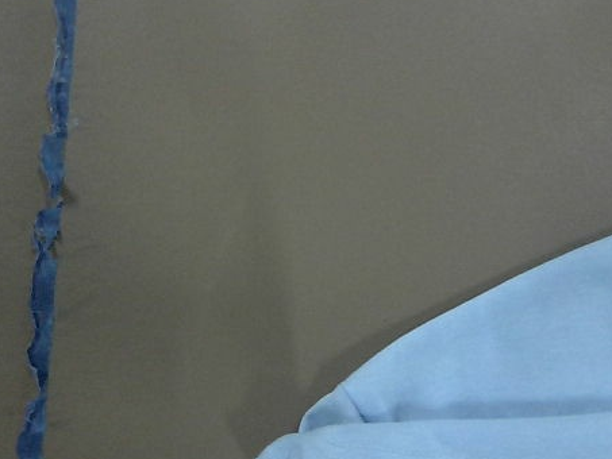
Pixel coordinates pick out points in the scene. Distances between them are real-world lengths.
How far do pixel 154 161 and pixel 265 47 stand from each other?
0.068 m

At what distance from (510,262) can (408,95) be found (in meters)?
0.082

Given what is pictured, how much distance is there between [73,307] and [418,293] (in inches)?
5.33

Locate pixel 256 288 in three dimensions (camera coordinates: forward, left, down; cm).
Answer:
(25.1, 2.0, 2.3)

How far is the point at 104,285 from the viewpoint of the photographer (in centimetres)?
25.3

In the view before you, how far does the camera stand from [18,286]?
254 millimetres

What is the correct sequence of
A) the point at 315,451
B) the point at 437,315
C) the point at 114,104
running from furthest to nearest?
the point at 114,104 > the point at 437,315 > the point at 315,451

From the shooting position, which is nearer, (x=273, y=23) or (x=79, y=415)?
(x=79, y=415)

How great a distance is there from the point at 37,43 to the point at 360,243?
0.163 meters

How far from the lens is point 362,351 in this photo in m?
0.245

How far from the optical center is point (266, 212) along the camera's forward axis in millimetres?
257

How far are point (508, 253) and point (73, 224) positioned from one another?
0.176 metres

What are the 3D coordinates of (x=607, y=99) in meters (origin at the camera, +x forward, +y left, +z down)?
(0.263, -0.129, -0.056)

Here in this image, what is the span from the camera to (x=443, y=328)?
9.56 inches

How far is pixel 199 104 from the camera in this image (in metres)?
0.267

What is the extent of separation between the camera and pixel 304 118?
265 mm

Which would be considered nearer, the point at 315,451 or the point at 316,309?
the point at 315,451

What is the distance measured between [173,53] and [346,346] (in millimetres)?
144

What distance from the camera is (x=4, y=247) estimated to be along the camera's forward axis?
25.7 centimetres

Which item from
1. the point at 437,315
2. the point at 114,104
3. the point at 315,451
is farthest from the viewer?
the point at 114,104

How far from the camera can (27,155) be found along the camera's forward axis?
26.5 cm

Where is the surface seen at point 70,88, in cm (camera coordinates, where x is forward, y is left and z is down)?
(27.0, 9.9, -6.0)

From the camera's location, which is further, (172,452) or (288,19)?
(288,19)
